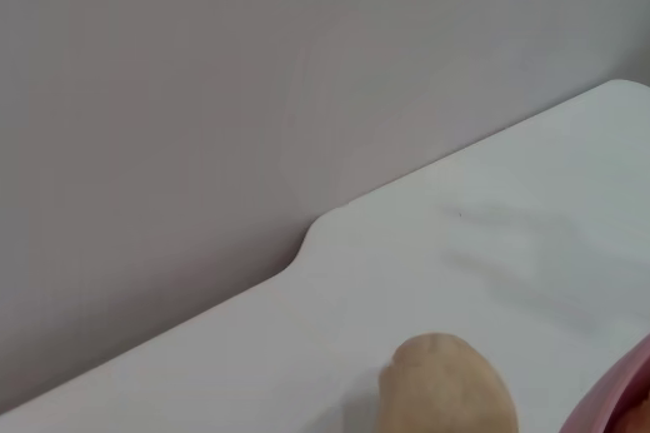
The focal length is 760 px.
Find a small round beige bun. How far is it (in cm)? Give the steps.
Pixel: (448, 408)
Endpoints: (378, 410), (515, 410)
Apparent size = 515 − 378 = 137 px
Real size ≈ 5.5 cm
Distance from the camera = focal length × real size ÷ apparent size = 760 × 5.5 ÷ 137 = 30.5 cm
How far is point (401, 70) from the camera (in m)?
0.433
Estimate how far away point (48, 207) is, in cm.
30.5
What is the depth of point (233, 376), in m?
0.350
